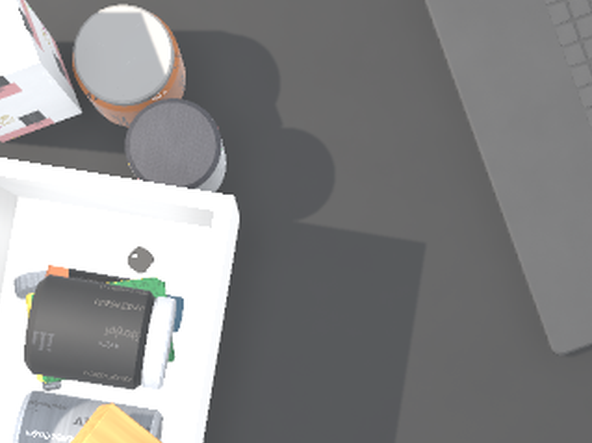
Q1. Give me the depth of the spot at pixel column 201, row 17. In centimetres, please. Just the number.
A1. 111.2

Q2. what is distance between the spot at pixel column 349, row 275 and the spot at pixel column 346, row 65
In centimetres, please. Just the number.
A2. 18.1

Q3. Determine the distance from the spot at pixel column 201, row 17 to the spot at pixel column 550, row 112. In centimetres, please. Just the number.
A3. 30.9

